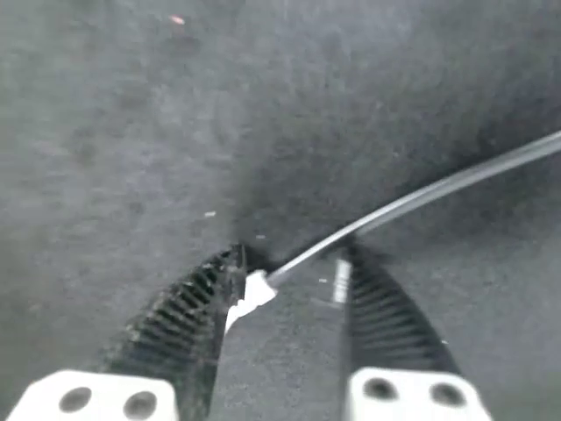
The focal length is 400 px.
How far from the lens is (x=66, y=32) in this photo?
0.300 ft

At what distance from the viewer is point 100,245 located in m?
0.122

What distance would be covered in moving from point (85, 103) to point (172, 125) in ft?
0.072

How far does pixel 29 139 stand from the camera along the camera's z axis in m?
0.105

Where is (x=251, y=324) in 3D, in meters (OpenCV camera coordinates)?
(-0.008, 0.041, 0.138)

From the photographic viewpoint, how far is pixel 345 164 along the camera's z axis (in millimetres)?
107

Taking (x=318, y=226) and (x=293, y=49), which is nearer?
(x=293, y=49)

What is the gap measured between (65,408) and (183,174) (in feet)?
0.196

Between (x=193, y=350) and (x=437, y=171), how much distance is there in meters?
0.076

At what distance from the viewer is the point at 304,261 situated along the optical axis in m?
0.123

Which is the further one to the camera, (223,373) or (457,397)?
(223,373)

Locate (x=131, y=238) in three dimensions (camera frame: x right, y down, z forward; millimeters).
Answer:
(-43, 10, 120)

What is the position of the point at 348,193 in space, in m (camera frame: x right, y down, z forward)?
(0.020, -0.003, 0.111)

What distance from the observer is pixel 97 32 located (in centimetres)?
9.2

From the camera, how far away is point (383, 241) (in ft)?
0.391

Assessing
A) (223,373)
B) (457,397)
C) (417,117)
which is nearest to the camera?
(457,397)

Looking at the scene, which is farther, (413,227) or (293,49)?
(413,227)

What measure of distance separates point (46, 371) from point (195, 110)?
0.399 feet

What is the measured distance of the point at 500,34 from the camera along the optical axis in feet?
0.295

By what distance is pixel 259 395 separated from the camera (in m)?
0.157

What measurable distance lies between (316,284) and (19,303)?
0.100 meters

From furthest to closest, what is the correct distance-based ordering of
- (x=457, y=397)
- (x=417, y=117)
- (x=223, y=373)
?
(x=223, y=373) > (x=417, y=117) > (x=457, y=397)
